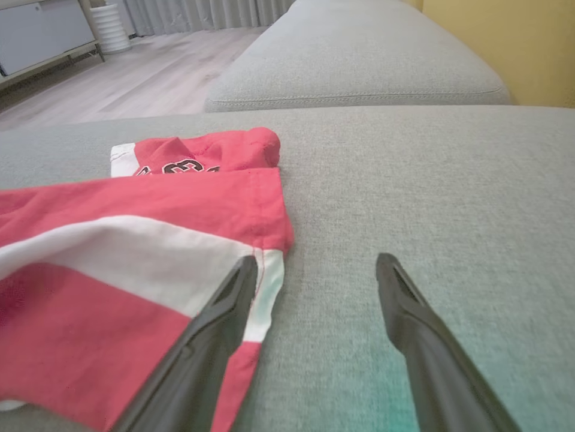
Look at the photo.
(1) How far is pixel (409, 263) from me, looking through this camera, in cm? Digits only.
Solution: 14.8
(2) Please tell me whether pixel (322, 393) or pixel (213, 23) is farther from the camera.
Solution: pixel (213, 23)
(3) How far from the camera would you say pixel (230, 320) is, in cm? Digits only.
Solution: 8.2
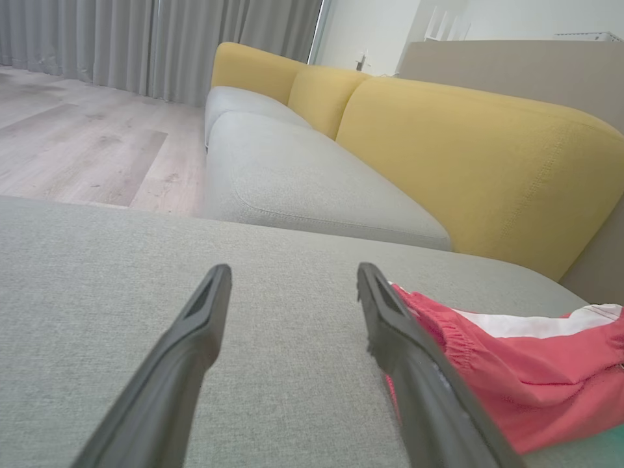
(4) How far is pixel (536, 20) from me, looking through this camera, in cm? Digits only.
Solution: 137.3
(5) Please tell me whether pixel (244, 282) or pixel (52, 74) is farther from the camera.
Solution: pixel (52, 74)
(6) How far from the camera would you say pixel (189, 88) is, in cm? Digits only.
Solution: 326.5
